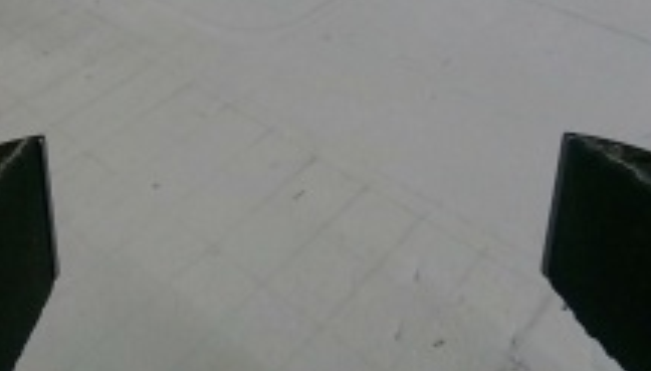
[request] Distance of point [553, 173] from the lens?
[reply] ~21.5 cm.
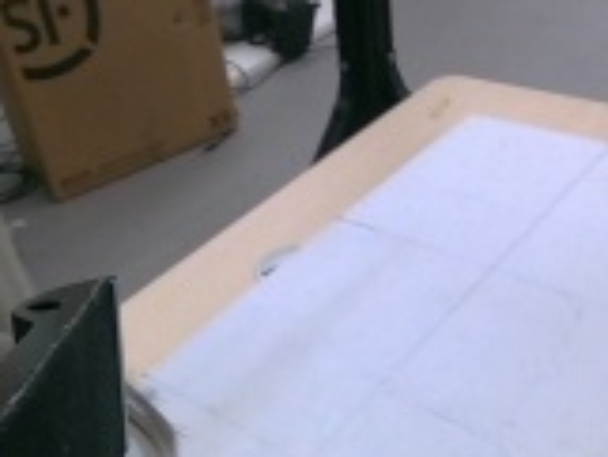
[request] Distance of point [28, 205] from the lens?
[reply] ~197.9 cm.
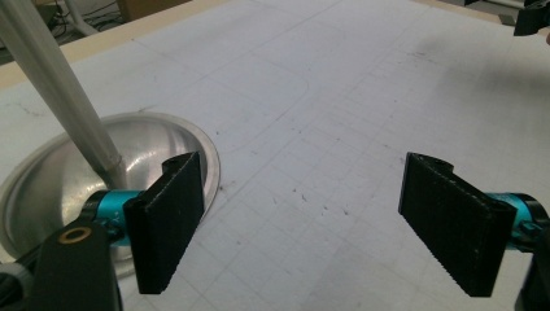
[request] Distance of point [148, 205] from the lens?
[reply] ~6.8 cm.
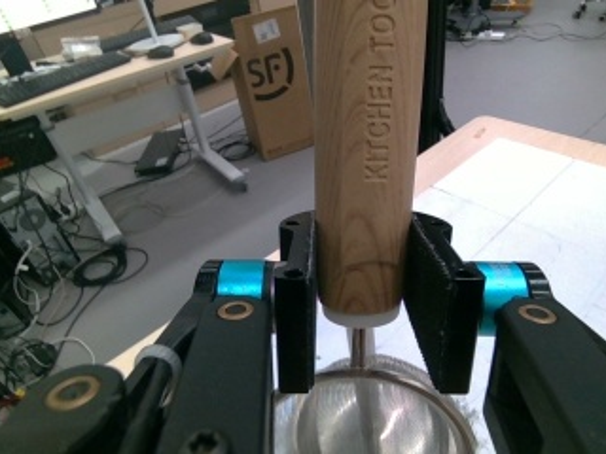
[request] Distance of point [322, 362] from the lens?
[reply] ~41.6 cm.
